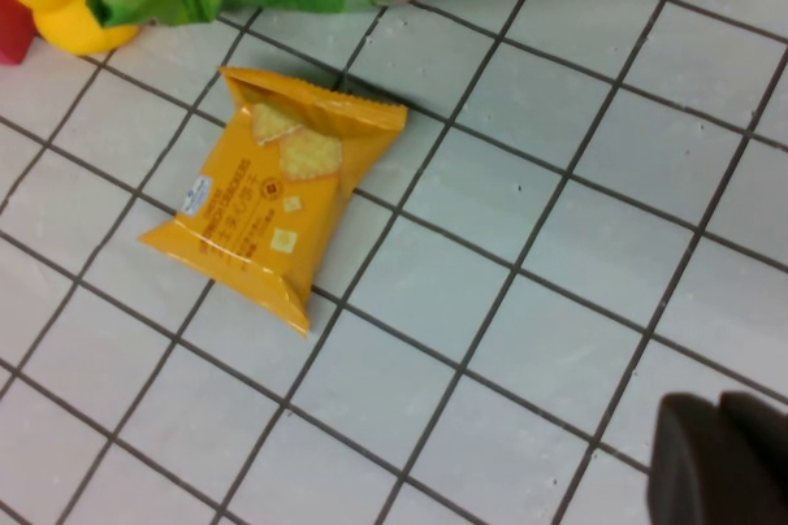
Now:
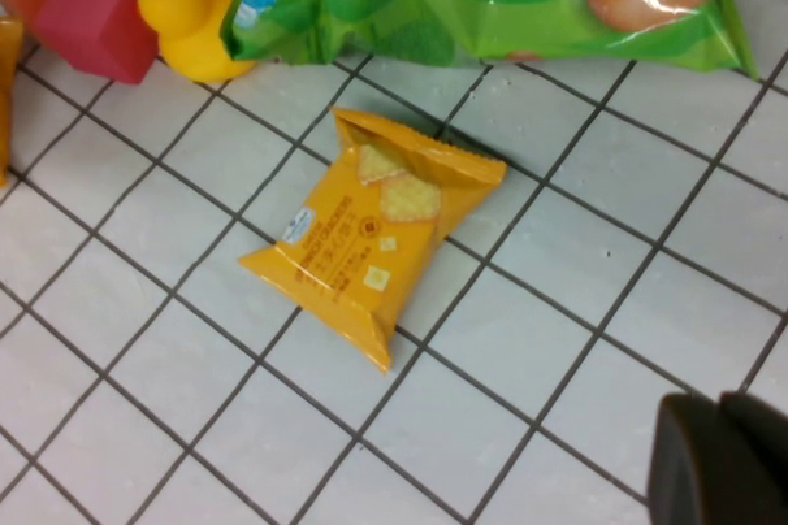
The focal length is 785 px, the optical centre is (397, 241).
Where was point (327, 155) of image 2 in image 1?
[224, 118]
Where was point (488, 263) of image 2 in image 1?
[400, 211]
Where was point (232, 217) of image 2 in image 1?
[132, 194]
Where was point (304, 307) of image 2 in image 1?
[216, 279]
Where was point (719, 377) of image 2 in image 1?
[638, 298]
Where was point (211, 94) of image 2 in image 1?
[96, 67]
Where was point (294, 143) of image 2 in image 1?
[189, 109]
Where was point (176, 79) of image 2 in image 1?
[58, 55]
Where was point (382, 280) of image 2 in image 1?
[290, 241]
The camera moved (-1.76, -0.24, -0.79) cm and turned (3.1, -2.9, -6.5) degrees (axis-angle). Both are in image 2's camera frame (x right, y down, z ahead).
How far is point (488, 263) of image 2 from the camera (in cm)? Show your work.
Match in image 1: (400, 211)
Lens distortion: small
With the camera's turn undone = (400, 211) rotated by (-3.1, 2.9, 6.5) degrees = (441, 256)
Shift in x = 441 - 488 = -47 px
Pixels from centre = 441 - 397 = 44 px
Depth = (focal length × move right - pixels from centre × move ahead) / shift = (785 × (-1.76) - 44 × (-0.79)) / (-47) = (-1381.6 - (-34.76)) / (-47) = -1346.84 / (-47) = 28.7 cm
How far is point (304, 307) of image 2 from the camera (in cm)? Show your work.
Match in image 1: (216, 279)
Lens distortion: small
With the camera's turn undone = (216, 279) rotated by (-3.1, 2.9, 6.5) degrees = (251, 303)
Shift in x = 251 - 304 = -53 px
Pixels from centre = 251 - 397 = -146 px
Depth = (focal length × move right - pixels from centre × move ahead) / shift = (785 × (-1.76) - (-146) × (-0.79)) / (-53) = (-1381.6 - 115.34) / (-53) = -1496.94 / (-53) = 28.2 cm
